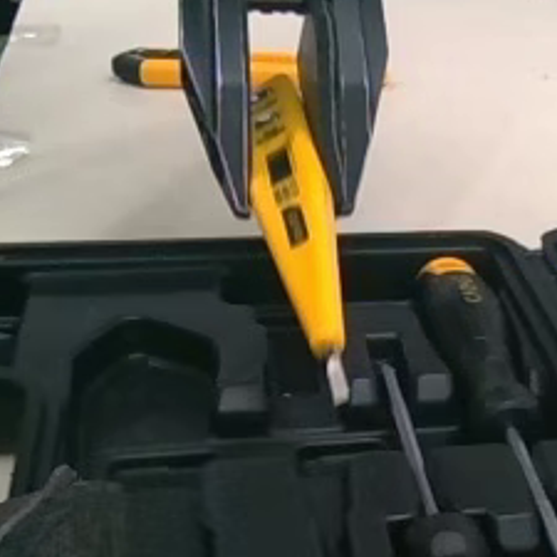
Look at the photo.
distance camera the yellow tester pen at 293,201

about 24 cm

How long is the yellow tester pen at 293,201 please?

about 7 cm

